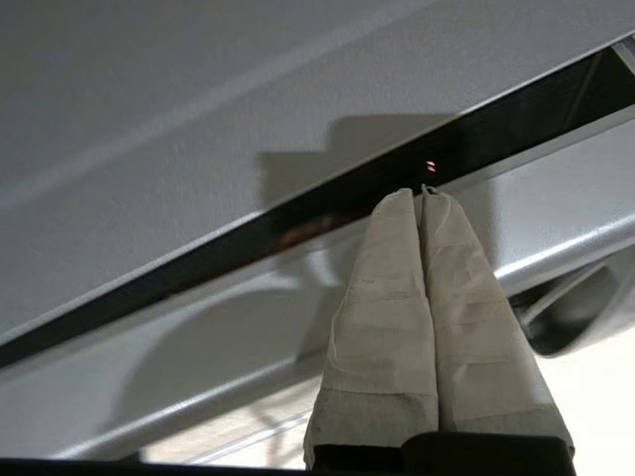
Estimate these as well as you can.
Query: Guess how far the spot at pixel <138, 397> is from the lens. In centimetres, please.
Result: The depth is 12.9cm.
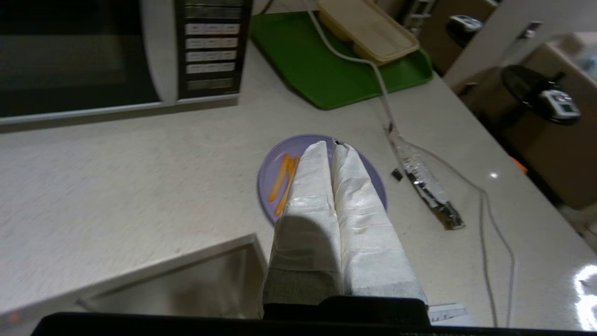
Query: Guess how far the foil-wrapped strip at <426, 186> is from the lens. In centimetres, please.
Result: The depth is 50.2cm.
